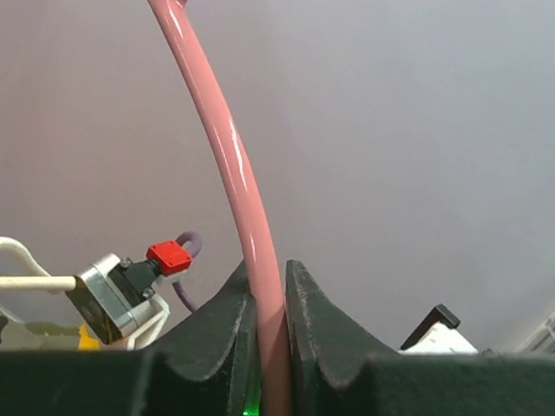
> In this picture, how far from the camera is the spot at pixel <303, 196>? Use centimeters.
~65.9 cm.
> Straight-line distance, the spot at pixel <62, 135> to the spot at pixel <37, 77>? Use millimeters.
~83 mm.
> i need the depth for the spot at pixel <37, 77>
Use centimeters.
~65.3 cm.
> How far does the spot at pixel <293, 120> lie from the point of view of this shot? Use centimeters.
~63.8 cm.
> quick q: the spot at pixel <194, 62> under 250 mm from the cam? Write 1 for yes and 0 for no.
1
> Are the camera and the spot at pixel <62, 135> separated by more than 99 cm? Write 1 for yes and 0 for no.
0
